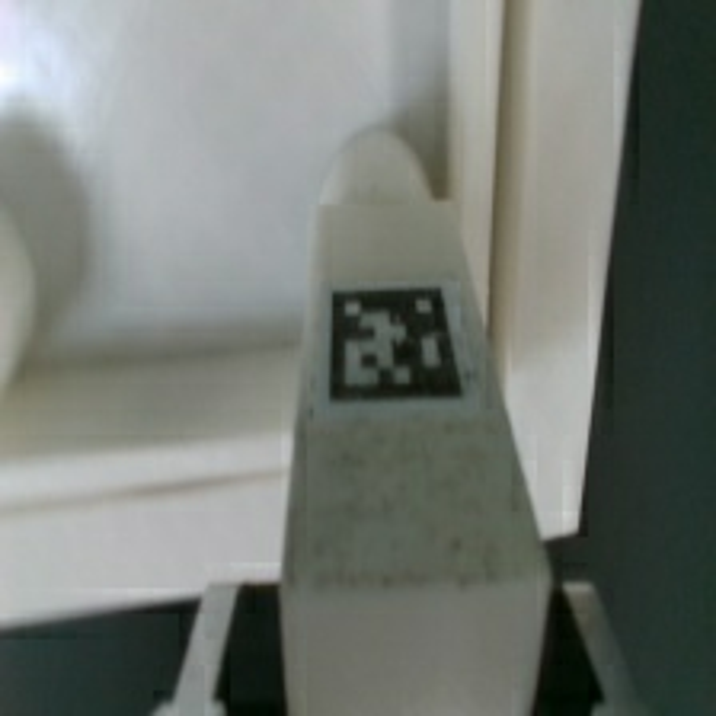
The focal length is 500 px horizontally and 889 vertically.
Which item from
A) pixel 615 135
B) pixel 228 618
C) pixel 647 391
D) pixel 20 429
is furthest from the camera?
pixel 647 391

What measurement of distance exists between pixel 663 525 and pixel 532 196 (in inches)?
4.12

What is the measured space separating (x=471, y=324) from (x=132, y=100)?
3.69 inches

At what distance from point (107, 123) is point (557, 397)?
0.122 meters

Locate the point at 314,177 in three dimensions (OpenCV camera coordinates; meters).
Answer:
(-0.013, -0.026, 0.135)

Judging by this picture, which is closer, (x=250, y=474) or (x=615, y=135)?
(x=615, y=135)

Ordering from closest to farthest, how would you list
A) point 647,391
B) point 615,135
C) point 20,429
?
point 615,135, point 20,429, point 647,391

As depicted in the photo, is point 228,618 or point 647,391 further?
point 647,391

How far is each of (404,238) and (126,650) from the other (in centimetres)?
14.2

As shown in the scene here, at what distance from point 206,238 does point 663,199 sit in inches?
4.98

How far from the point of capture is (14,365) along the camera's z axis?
13.9 cm

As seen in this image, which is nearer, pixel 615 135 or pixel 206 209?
pixel 615 135

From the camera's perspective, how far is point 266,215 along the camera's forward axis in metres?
0.138

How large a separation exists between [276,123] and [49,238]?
6.6cm

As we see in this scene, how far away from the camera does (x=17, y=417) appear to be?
0.446 feet

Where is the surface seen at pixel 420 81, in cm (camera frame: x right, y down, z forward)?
(1.4, -3.9, 12.8)

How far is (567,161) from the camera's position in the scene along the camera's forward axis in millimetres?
110

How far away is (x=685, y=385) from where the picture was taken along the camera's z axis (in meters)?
0.158

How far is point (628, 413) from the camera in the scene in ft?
0.527

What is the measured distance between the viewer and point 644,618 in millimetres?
187

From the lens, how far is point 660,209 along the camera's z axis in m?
0.141

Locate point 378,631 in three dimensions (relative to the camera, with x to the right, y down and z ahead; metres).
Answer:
(0.002, 0.020, 0.063)

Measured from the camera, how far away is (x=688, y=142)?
0.136 m
